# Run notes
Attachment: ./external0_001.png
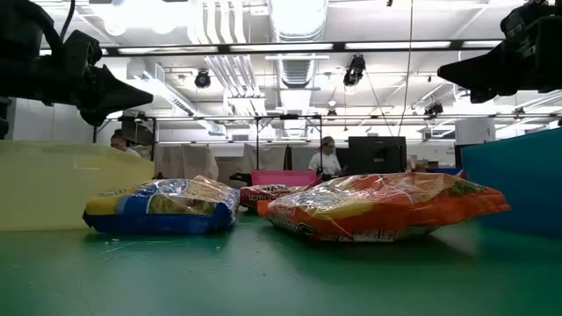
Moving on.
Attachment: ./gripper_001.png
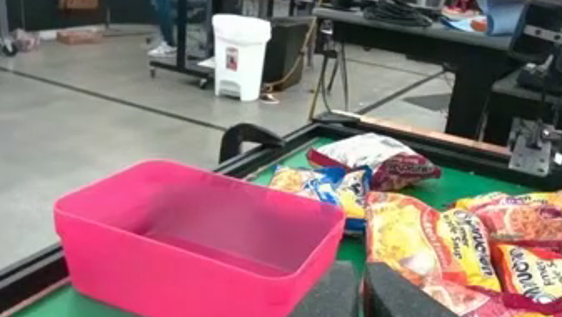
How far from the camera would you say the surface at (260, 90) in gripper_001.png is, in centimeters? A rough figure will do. 440
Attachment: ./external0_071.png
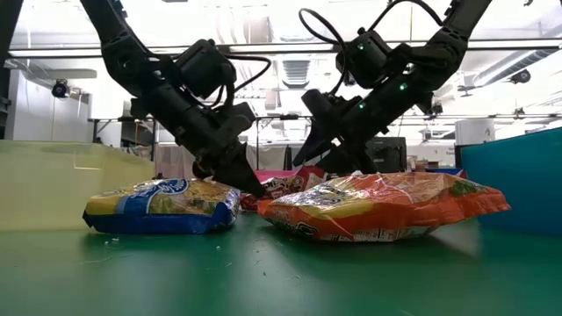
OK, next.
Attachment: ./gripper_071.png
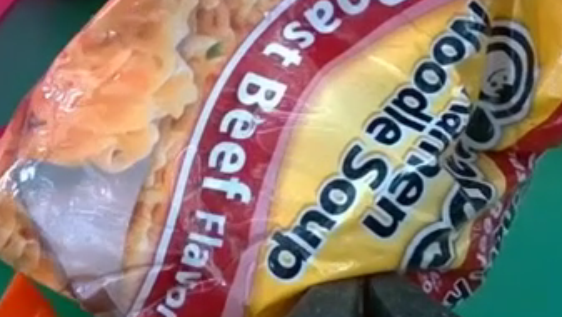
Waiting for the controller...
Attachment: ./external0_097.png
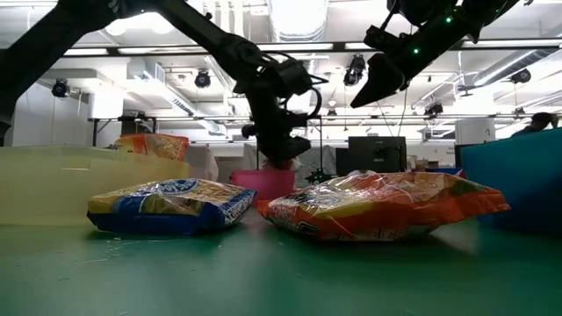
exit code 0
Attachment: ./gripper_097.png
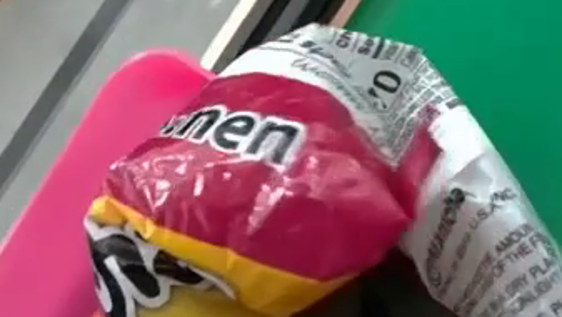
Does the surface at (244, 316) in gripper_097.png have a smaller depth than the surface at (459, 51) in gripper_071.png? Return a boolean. True
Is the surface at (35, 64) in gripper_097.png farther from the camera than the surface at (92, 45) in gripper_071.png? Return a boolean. True
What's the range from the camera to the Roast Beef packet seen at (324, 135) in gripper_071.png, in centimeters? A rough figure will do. 10
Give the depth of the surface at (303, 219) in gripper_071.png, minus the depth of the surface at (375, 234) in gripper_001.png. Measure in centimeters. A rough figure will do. -35
